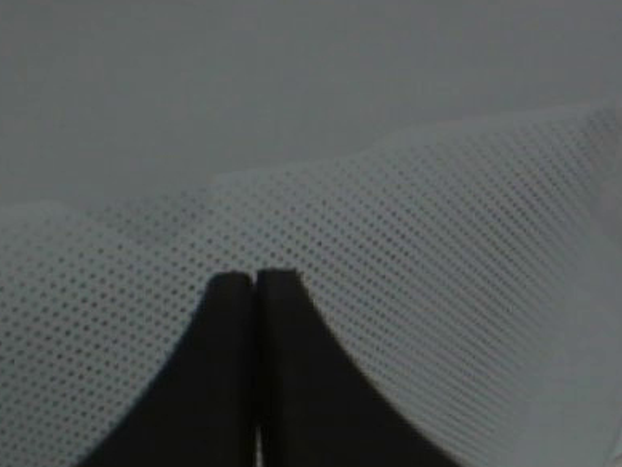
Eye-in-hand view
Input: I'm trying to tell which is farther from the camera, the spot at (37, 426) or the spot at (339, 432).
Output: The spot at (37, 426)
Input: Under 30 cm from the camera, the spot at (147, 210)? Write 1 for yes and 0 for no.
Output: 1
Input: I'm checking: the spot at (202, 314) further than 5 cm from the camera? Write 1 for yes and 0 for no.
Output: 1
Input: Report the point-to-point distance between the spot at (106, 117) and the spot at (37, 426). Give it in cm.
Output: About 6.2 cm
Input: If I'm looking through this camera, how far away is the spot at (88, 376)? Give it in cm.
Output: About 14.4 cm
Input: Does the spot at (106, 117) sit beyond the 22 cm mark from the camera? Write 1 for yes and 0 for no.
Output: 0
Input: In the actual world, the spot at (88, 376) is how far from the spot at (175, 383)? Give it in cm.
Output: About 6.2 cm
